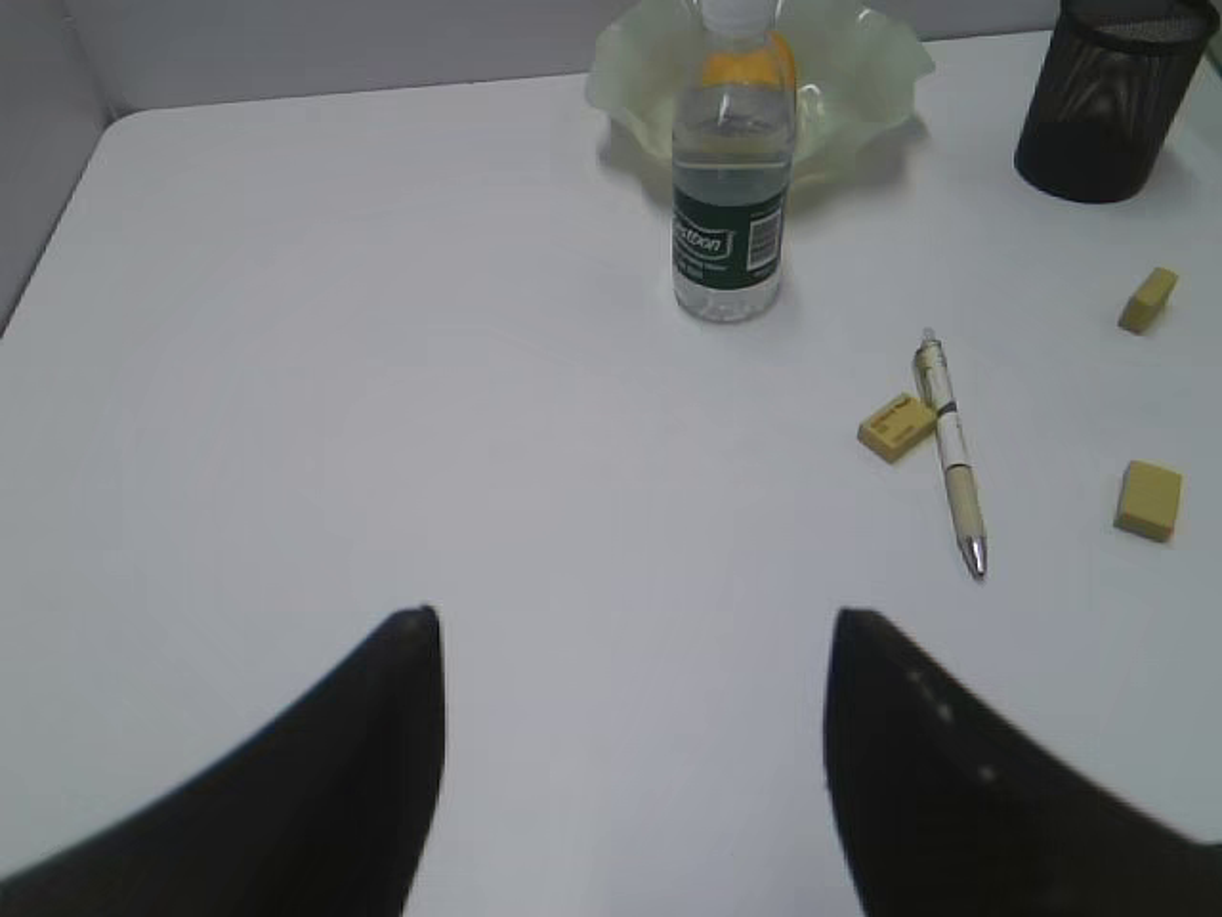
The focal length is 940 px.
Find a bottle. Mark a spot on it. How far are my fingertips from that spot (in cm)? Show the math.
Where the fingertips would meet: pixel (628, 673), depth ≈ 12.0 cm
Bottle: pixel (732, 151), depth ≈ 43.6 cm
Ahead = object depth - fingertip depth = 43.6 - 12.0 = 31.6 cm
Right of the fingertips ≈ 5.4 cm
Down from the fingertips ≈ -15.9 cm
Total distance = √(ahead² + right² + down²) = √(31.6² + 5.4² + (-15.9)²) = 35.8 cm
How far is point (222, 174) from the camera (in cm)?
62.3
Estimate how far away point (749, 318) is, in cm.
50.8
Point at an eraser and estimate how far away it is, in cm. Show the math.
Location: (905, 419)
Edge pixels: (883, 408), (912, 446)
Size in the image = √((912 - 883)² + (446 - 408)²) = 48 px
Actual size ≈ 2.2 cm
Distance from the camera = focal length × actual size / size in the image = 940 × 2.2 / 48 = 43.1 cm
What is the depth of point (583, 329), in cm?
50.9
